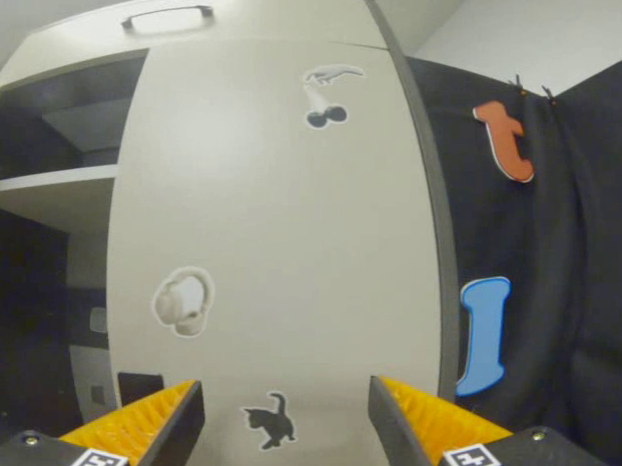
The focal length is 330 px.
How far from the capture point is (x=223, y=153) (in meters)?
0.233

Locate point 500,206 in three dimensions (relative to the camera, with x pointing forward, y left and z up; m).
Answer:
(0.665, -0.449, 0.076)

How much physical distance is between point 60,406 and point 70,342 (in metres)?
0.136

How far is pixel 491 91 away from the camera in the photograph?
0.772 meters

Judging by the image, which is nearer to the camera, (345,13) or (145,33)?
(145,33)

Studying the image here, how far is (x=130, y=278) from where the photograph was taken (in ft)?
0.669

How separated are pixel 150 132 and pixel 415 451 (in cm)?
28.6

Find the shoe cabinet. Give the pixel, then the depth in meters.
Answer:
[201,23], 0.274 meters

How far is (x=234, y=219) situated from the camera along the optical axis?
0.730ft

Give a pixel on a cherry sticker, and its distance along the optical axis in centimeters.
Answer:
[327,95], 26.0 centimeters

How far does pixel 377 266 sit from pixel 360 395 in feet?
0.361

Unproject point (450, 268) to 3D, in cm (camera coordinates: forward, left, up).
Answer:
(23.8, -11.2, -3.1)

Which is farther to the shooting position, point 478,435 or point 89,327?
point 89,327

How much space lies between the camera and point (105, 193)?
28.7cm

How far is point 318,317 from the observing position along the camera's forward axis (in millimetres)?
215

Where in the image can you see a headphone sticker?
(183, 302)

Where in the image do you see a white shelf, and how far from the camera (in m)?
(51, 193), 0.265 m

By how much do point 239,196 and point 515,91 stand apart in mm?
1063

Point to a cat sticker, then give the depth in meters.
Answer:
[270, 422], 0.192 meters

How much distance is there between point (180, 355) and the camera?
0.194 metres

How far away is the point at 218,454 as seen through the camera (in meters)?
0.179

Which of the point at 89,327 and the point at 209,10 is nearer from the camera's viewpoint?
the point at 209,10
